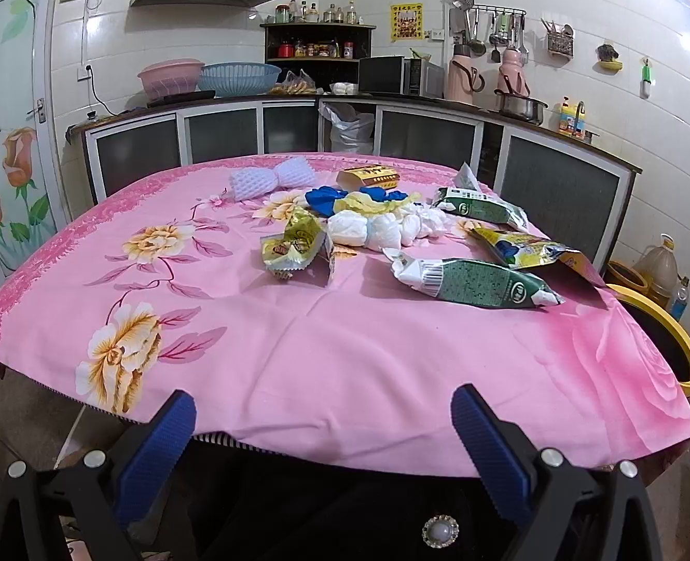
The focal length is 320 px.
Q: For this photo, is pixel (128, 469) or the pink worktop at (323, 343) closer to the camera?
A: Pixel (128, 469).
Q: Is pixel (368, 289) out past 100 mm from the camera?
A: Yes.
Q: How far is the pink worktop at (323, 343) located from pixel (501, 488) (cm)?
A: 15.4 cm.
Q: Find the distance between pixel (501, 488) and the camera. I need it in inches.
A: 2.6 in.
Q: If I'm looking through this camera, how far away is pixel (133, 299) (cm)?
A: 23.6 cm.
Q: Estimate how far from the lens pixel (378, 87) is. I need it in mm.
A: 1692 mm.
